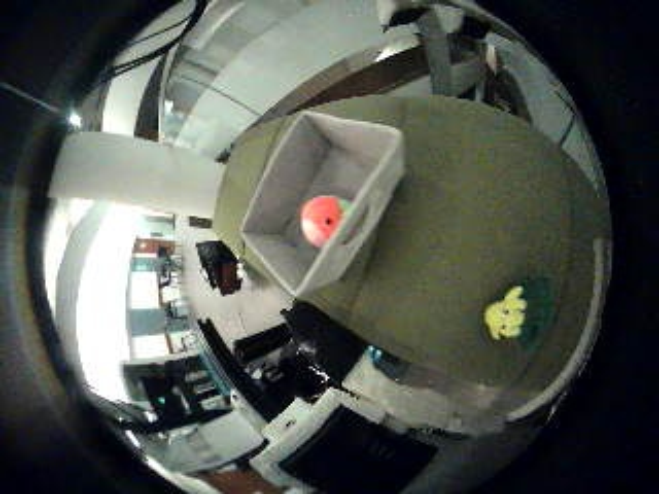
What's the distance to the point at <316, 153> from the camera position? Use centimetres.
about 38.9 centimetres
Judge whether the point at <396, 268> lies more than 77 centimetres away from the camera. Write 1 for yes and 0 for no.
0
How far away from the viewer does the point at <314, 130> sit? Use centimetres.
about 33.2 centimetres
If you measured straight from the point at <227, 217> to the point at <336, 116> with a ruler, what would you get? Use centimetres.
about 77.3 centimetres
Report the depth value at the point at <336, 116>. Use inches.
about 17.5 inches
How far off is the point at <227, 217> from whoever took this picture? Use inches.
about 31.7 inches
